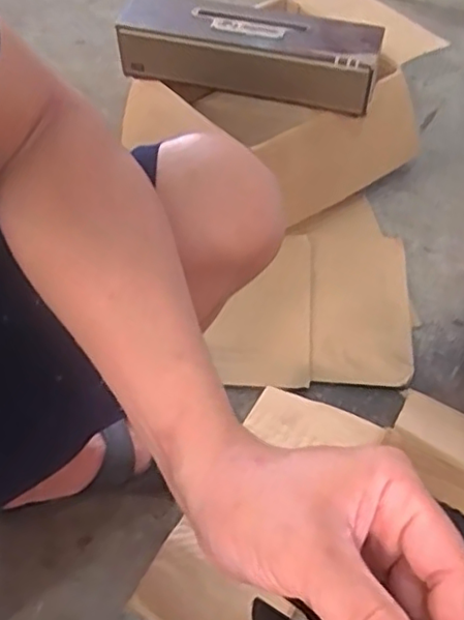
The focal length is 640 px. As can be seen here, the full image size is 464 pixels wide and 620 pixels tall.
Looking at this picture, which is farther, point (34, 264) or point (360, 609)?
point (34, 264)

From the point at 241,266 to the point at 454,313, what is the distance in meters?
0.540

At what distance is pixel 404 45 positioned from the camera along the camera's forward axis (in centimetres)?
100.7

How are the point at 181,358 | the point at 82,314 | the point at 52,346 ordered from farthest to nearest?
1. the point at 52,346
2. the point at 82,314
3. the point at 181,358

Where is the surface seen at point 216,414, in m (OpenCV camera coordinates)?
(-0.007, 0.050, 0.307)

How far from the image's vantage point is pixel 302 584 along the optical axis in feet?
0.798

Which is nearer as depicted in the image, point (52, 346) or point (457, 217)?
point (52, 346)

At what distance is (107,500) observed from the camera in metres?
0.752

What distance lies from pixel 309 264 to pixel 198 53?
0.356 metres

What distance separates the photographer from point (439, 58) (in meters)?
1.199

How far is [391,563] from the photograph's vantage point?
0.273 meters

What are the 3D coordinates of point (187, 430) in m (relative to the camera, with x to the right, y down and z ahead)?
(-0.021, 0.057, 0.305)

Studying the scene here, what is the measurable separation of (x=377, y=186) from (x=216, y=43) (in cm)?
32.9

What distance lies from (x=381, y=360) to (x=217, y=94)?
1.526 ft

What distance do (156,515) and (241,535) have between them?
502mm

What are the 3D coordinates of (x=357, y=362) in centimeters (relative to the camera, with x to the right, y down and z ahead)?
(16.4, 6.9, 83.6)

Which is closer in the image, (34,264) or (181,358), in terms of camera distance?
(181,358)

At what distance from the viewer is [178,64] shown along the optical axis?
96.0cm

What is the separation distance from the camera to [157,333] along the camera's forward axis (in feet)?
1.087

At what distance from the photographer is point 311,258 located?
0.942 m

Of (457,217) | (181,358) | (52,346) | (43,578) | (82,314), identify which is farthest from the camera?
(457,217)

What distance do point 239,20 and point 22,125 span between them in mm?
682

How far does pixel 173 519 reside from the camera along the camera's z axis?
0.732 m
